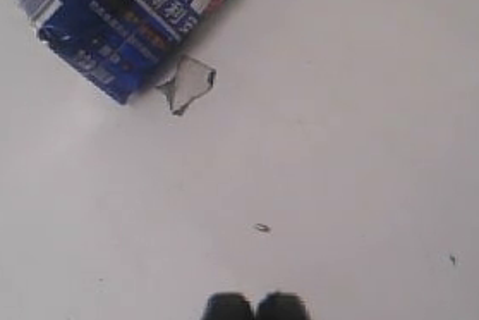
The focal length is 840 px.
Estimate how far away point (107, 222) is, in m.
0.276
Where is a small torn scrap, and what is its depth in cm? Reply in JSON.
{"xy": [194, 81], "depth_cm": 28.7}
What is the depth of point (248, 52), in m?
0.281
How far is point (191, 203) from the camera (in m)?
0.261
